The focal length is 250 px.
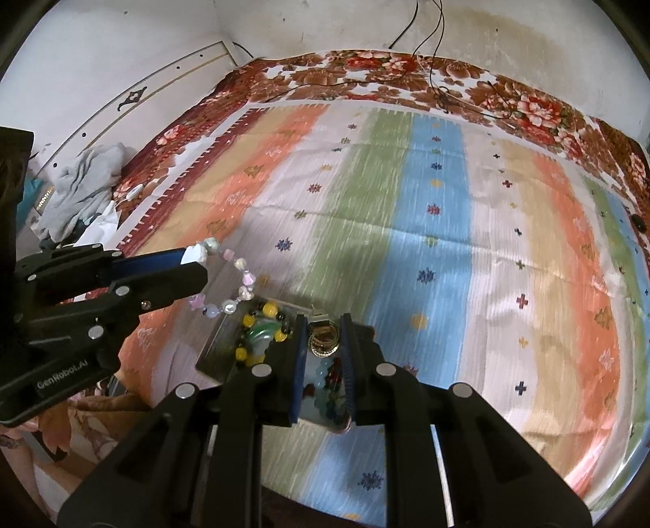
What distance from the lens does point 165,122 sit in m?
0.72

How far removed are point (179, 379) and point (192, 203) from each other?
326mm

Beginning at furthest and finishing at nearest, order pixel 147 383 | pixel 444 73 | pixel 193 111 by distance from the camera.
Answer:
pixel 193 111 > pixel 444 73 > pixel 147 383

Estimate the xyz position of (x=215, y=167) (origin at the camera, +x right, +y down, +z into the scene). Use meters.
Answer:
(-0.243, -0.211, 0.486)

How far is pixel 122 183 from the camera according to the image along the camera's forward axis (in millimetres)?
523

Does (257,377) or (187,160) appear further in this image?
(187,160)

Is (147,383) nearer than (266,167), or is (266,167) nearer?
(147,383)

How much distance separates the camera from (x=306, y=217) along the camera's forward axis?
14.35 inches

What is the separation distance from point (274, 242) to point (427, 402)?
306 millimetres

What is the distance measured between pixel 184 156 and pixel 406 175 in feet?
1.83

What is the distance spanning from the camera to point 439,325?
25.1 centimetres

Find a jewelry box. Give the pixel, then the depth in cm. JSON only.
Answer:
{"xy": [215, 353], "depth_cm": 25.1}

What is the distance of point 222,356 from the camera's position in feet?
0.82

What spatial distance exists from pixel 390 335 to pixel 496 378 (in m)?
0.14

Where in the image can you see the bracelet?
[237, 284]

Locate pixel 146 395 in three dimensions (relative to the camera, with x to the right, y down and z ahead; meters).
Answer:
(-0.234, 0.173, 0.229)

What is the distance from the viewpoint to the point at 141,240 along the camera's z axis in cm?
38.7

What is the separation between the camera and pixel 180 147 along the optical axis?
58.1cm

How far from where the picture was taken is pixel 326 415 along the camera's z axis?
0.21 m
